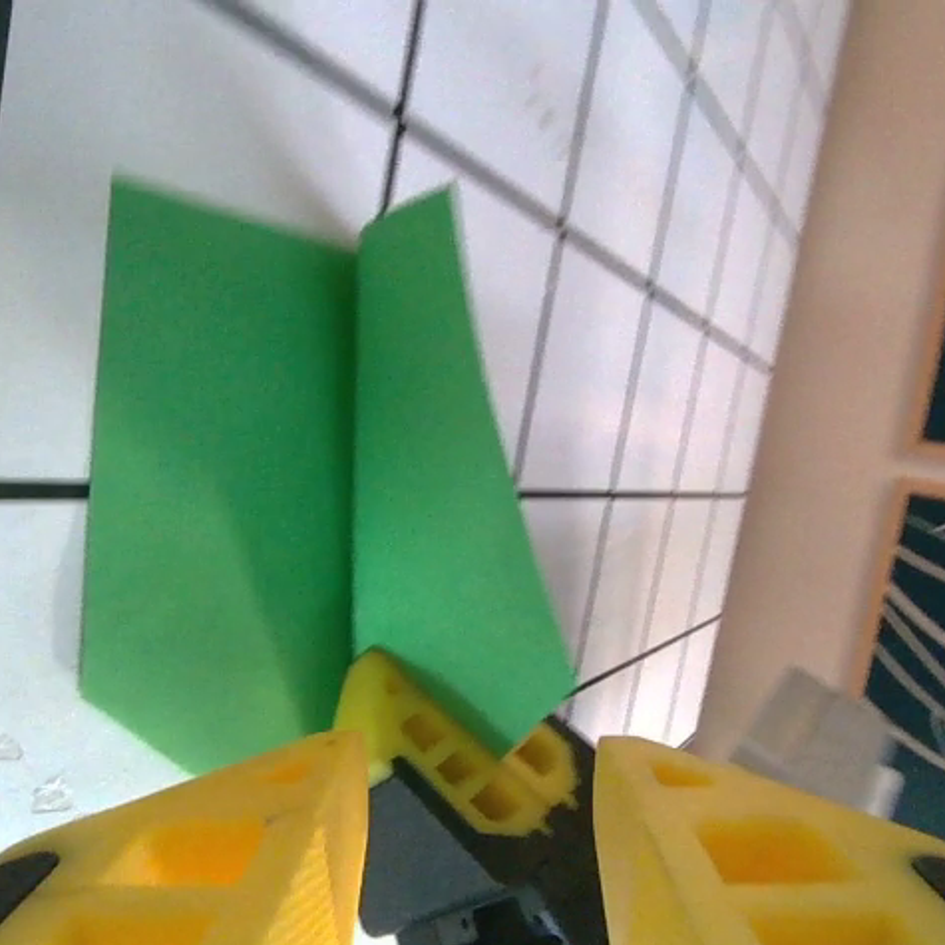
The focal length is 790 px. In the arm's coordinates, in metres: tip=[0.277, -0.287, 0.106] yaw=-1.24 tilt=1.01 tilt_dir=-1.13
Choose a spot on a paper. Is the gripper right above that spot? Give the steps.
Paper: at (229, 518)
Spot straight below the gripper: (15, 565)
Gap right in the image ≈ 0.048 m
Gap up in the image ≈ -0.008 m (measured in the arm's xy plane; from this camera angle, the point appears above the landing spot)
Image right, in the arm's axes = (cos(yaw), sin(yaw)) = (cos(-1.24), sin(-1.24)) = (0.325, -0.946)
Image up, in the arm's axes = (-sin(yaw), cos(yaw)) = (0.946, 0.325)
Move = gap right * image right + gap up * image up = 0.048 * (0.325, -0.946) + (-0.008) * (0.946, 0.325) = (0.008, -0.048) m
Target = tip + move = (0.277, -0.287) + (0.008, -0.048) = (0.285, -0.335) m
Length of the move = sqrt(0.008^2 + (-0.048)^2) = 0.049 m
Lined up (within 0.02 m)? 0.049 >= 0.02, so no
